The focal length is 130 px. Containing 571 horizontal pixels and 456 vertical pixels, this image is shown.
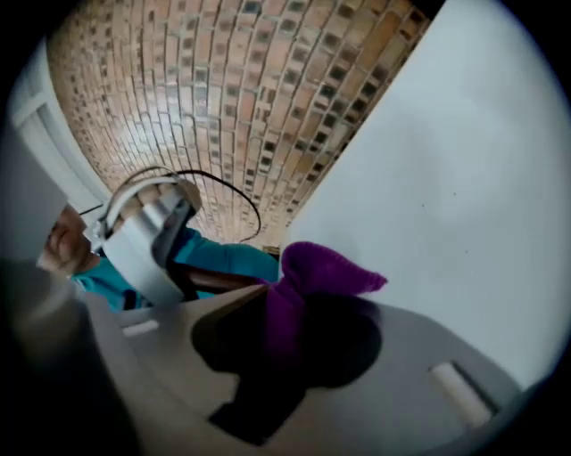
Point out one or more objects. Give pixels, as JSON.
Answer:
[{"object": "purple cloth", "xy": [307, 275]}]

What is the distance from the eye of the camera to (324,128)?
1.405 ft

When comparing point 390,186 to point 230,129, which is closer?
point 390,186

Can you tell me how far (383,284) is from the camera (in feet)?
0.319

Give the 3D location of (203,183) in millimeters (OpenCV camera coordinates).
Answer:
(-499, -230, 715)

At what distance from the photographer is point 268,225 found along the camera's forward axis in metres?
1.128

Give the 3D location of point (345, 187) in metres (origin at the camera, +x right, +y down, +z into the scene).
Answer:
(0.080, -0.048, 0.174)

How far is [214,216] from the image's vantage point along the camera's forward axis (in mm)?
1051

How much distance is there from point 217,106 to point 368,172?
0.545m

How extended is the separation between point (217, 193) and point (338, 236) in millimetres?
830

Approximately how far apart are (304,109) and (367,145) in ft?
1.217

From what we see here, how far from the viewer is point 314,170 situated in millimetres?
607

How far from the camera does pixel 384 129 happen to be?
0.373 feet

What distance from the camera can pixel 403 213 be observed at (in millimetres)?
89

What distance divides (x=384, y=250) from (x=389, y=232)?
0.016 m

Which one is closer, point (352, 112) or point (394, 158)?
point (394, 158)

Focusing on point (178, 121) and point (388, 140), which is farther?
point (178, 121)

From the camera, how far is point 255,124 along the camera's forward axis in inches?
16.90
